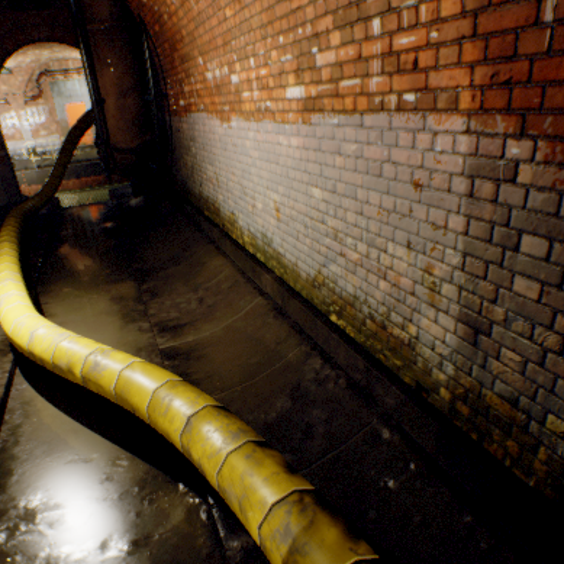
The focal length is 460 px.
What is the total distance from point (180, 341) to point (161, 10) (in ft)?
16.1

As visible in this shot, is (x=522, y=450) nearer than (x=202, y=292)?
Yes

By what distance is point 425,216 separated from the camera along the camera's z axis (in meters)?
2.75

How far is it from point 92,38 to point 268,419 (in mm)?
7756

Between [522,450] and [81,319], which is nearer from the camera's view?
[522,450]

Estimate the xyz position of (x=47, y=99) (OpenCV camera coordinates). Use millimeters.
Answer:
(-12446, -9415, 25000)

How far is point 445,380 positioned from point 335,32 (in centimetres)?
227

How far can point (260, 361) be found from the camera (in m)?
4.43

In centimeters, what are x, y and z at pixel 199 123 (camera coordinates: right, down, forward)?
(-132, -238, 753)

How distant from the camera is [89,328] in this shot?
19.8 ft

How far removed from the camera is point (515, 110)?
210 cm

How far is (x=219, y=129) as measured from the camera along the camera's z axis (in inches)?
255

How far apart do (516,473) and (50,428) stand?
3756 millimetres

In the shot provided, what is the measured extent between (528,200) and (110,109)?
854cm

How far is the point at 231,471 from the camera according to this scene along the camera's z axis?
251 centimetres

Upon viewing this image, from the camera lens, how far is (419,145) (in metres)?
2.70

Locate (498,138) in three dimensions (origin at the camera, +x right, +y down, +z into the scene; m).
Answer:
(0.91, -0.59, 2.21)

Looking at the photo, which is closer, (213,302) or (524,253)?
(524,253)

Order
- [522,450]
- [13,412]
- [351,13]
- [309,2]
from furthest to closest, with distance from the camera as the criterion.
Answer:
[13,412] > [309,2] > [351,13] > [522,450]

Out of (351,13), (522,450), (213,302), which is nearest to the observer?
(522,450)

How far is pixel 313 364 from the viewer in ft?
13.2

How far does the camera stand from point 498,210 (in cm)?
226

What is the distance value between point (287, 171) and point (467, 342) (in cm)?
254
